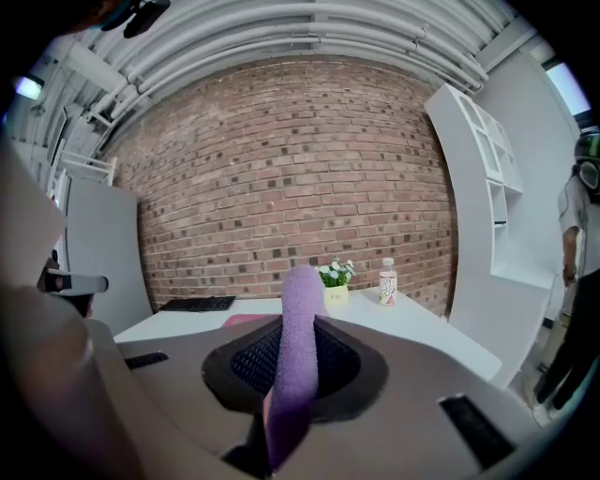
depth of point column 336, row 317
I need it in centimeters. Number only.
46.9

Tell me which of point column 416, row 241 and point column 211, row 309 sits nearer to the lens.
point column 211, row 309

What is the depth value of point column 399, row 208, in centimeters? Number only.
68.0

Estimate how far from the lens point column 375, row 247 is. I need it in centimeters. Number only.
69.4

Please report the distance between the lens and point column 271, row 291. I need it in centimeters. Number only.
70.9

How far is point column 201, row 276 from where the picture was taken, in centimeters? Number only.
70.5

